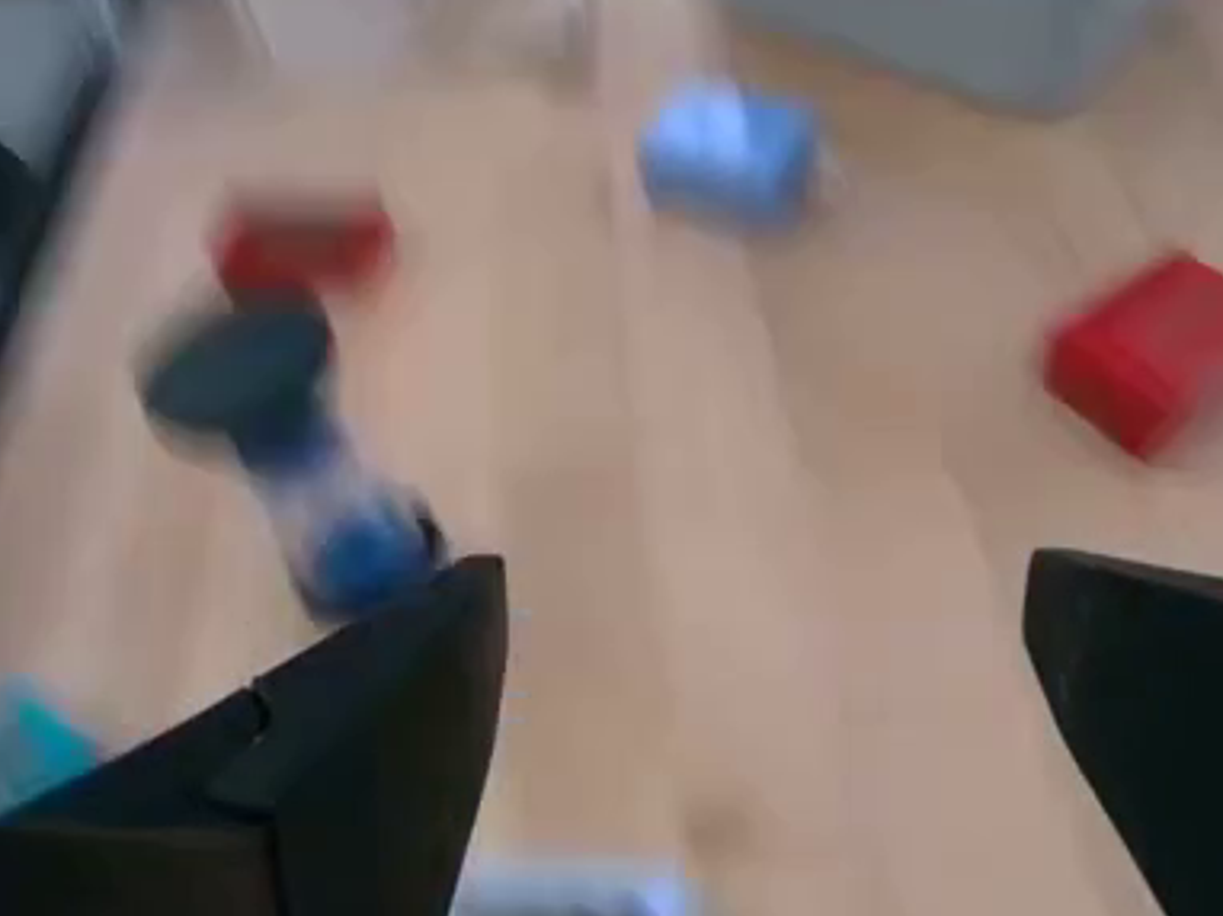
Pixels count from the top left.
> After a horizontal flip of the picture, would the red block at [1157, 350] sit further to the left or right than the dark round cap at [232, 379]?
left
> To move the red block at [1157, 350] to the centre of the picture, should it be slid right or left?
left
